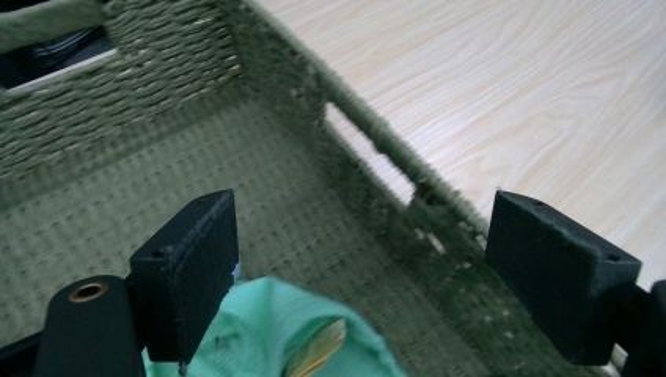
Operator: For this image, determine the depth of the spot at 153,175. In cm, please. Just the number.
Robot: 28.9
Operator: I'd like to know which is nearer the camera: the spot at 662,214 or the spot at 187,239.
Robot: spot at 187,239
Operator: Which sits in front relative to the camera, the spot at 515,19 or the spot at 66,129?
Robot: spot at 66,129
Operator: From the spot at 153,175, how far is the spot at 569,66? In cm, please. Just the number.
Robot: 43.5
